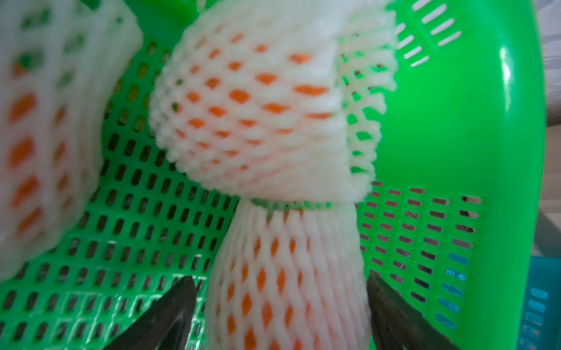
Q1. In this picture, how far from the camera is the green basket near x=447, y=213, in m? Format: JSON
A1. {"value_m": 0.105}

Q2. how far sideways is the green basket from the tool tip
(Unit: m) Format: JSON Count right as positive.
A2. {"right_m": 0.090}

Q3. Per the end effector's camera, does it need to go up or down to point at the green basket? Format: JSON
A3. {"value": "up"}

